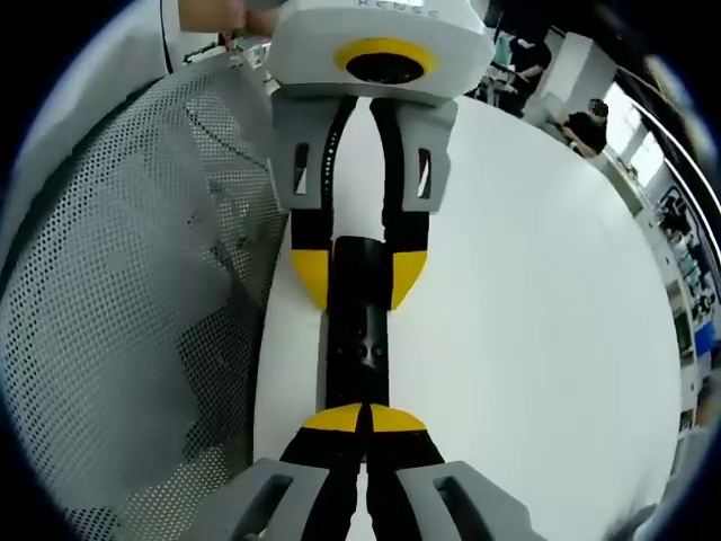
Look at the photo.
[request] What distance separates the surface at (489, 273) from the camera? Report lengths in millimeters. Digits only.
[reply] 189
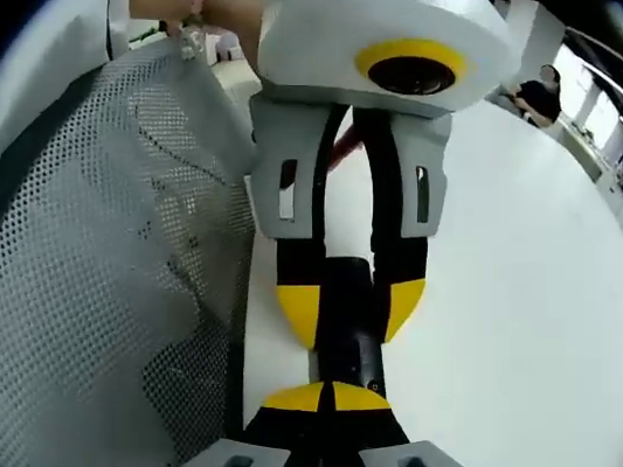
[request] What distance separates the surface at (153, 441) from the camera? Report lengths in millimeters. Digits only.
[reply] 81
